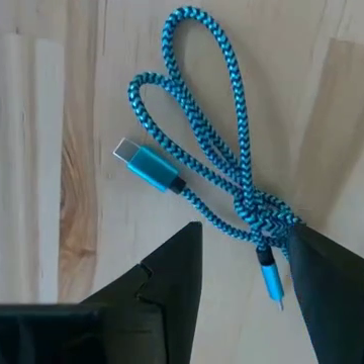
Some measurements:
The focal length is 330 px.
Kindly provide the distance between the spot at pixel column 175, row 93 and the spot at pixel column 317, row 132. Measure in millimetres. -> Approximately 61 millimetres.
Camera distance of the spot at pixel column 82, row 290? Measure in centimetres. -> Approximately 14.9 centimetres.
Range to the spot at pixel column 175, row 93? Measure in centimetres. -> Approximately 11.8 centimetres.
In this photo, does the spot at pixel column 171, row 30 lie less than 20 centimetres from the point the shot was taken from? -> Yes.
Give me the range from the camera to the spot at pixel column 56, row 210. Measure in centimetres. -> Approximately 13.6 centimetres.
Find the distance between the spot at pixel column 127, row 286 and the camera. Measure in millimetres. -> Approximately 65 millimetres.
